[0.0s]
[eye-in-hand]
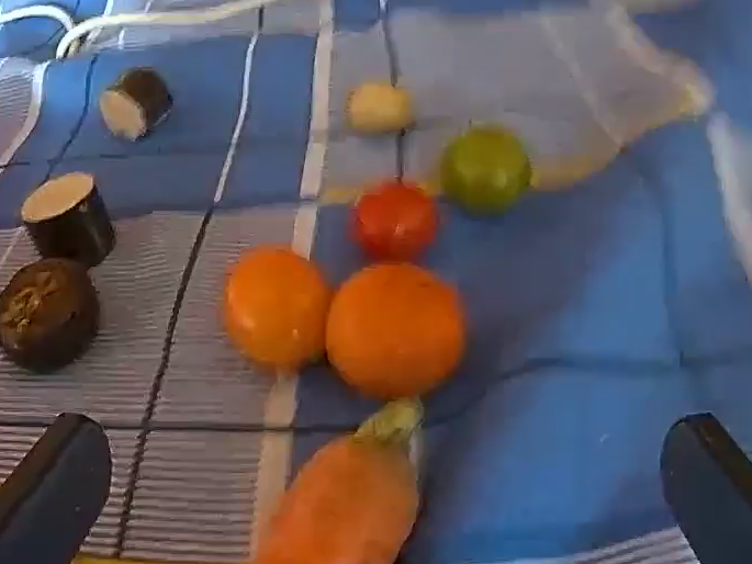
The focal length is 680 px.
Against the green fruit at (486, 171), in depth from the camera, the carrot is closer.
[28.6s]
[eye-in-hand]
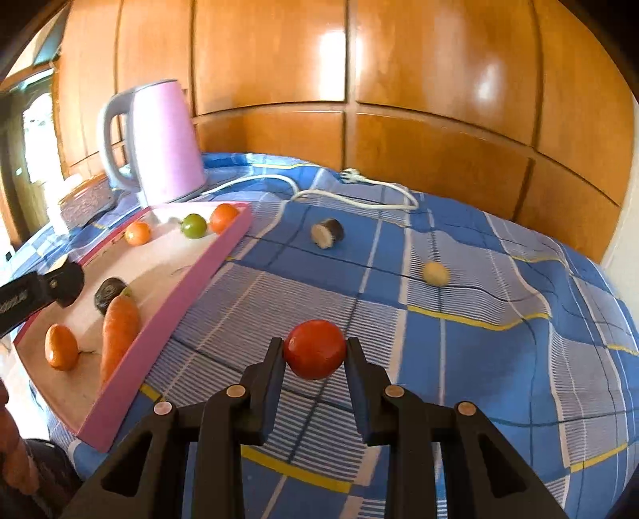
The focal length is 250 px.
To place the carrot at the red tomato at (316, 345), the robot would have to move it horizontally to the right in the image.
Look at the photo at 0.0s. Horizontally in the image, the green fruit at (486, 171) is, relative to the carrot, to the right.
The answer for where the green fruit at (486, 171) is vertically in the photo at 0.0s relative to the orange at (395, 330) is up.
